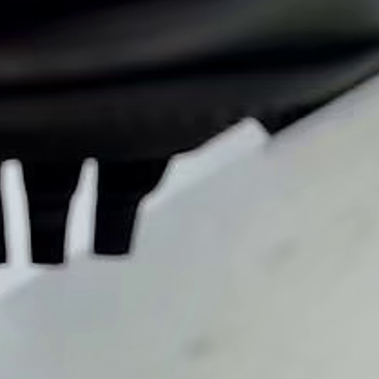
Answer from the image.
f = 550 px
**Question:** How far apart are pixel <253, 51> and pixel <58, 240> in real space, point to point, in inches? A rough figure will do.
**Answer:** Looks like 2 inches.

**Question:** How do pixel <58, 240> and pixel <187, 134> compare, which is closer to the camera?
**Answer:** I'd say pixel <187, 134>.

**Question:** What distance separates pixel <253, 95> from the camera, in inches? A rough figure will do.
**Answer:** 3 inches, roughly.

**Question:** Can you tell how far pixel <209, 98> is from the camera, in inches? A rough figure will do.
**Answer:** The depth is 3 inches.

**Question:** Checking: how far is pixel <125, 133> from my camera right now, in inches? A rough figure will do.
**Answer:** Close to 3 inches.

**Question:** Give me the depth of pixel <330, 58>. In inches, please. A rough figure will do.
**Answer:** 3 inches.

